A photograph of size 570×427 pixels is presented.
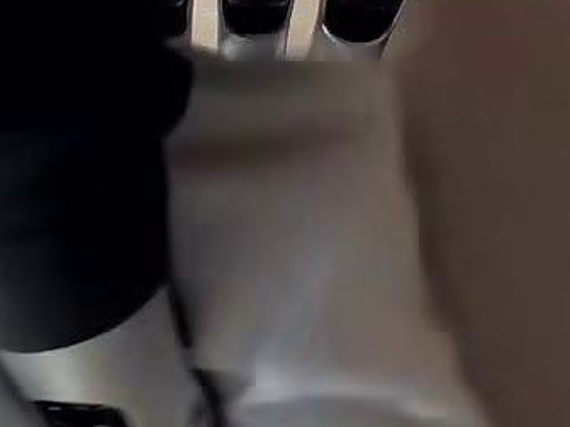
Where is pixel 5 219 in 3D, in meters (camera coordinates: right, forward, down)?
(-0.037, 0.062, 0.001)

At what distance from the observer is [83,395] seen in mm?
98

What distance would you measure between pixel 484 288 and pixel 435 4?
0.334ft

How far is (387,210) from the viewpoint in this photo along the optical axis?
14.4 centimetres

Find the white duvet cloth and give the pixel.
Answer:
(336, 300)

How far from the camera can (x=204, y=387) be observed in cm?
12.4

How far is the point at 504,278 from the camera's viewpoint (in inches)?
7.18

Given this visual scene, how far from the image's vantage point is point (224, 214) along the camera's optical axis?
0.124m

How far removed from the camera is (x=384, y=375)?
13.0 centimetres

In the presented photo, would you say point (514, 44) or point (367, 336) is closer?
point (367, 336)

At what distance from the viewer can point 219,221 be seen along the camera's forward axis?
12.4cm

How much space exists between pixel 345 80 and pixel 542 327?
0.331 feet

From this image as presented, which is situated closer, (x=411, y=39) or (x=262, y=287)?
(x=262, y=287)

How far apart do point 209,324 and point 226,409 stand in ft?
0.084

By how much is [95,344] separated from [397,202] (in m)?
0.091

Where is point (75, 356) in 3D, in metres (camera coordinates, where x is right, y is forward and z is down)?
(-0.039, 0.092, 0.027)

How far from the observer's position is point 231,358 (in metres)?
0.126

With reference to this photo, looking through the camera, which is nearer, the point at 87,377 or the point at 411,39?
the point at 87,377
